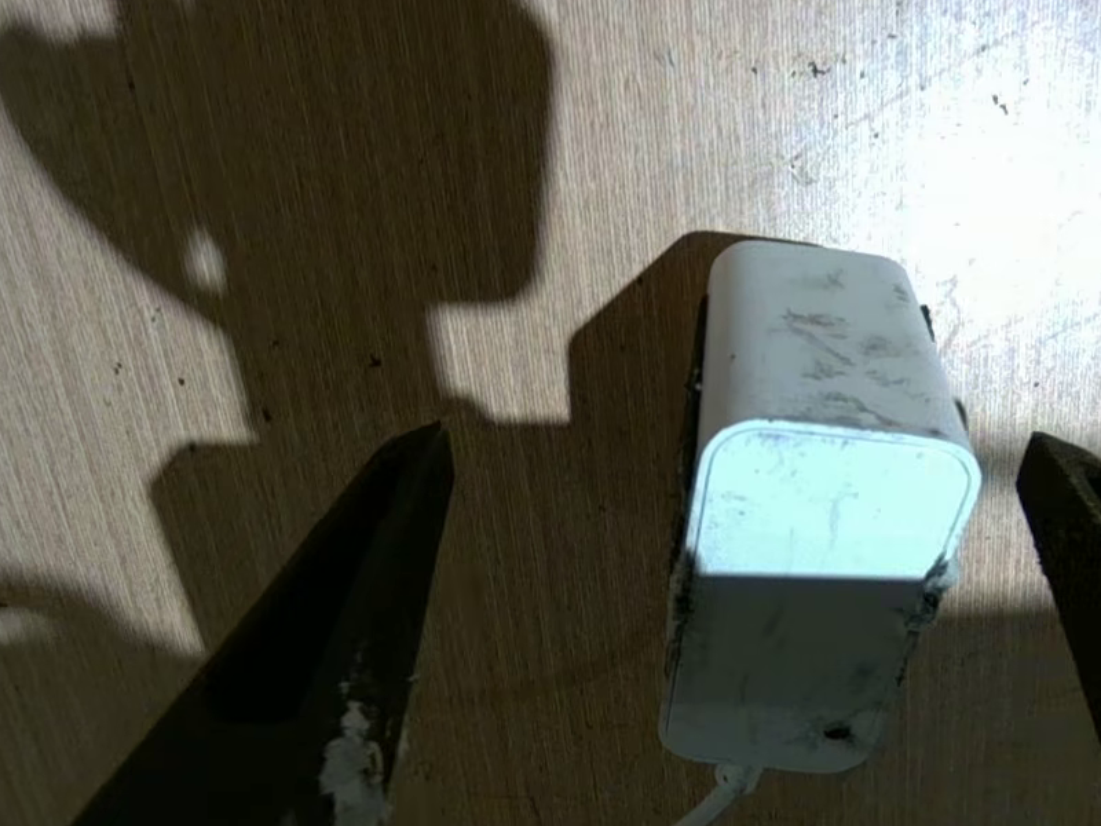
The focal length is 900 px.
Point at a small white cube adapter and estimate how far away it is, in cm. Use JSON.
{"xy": [834, 488], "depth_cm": 9.7}
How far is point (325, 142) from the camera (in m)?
0.131
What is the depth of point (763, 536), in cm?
10.0
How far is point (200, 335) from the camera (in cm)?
14.2
